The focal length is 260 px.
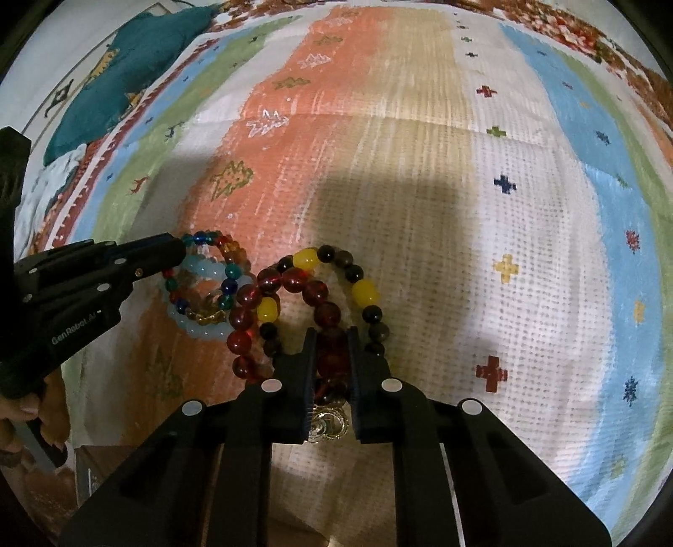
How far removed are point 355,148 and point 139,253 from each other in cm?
15.2

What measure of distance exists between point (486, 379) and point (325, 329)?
0.09m

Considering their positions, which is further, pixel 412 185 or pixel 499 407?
pixel 412 185

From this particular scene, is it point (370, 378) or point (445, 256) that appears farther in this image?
point (445, 256)

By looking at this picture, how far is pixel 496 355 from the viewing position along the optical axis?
10.7 cm

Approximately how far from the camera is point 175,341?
0.14m

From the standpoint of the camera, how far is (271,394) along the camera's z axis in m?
0.07

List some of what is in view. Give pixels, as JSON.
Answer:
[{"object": "dark red bead bracelet", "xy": [295, 283]}, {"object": "pale blue bead bracelet", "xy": [198, 269]}]

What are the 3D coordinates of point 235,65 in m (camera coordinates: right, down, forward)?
(-0.147, -0.308, 0.265)

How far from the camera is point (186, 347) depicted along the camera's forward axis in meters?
0.14

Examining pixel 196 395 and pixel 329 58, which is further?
pixel 329 58

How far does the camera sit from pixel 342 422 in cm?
11.2

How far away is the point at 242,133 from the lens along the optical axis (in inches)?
7.63

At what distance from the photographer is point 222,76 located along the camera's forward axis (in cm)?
26.0

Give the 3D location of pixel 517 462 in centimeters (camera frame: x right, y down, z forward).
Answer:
(4.8, 5.0, 4.2)

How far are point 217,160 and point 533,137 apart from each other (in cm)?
26.3

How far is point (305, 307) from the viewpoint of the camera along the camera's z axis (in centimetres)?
13.4

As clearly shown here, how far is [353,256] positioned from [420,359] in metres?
0.06
